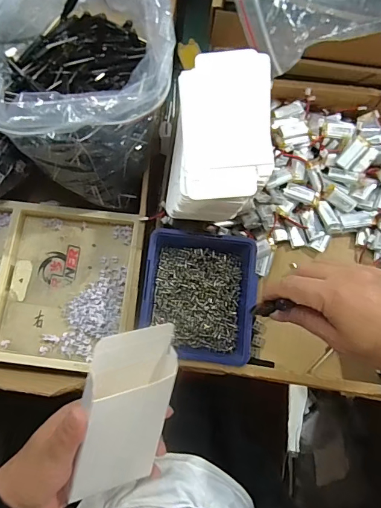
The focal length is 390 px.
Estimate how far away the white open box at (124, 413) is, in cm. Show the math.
Edges: (171, 324), (69, 503)
True size ≈ 15.3 cm
Apparent size = √((171 − 69)² + (503 − 324)²) = 206 px
Depth = focal length × true size ÷ apparent size = 390 × 15.3 ÷ 206 = 29.0 cm
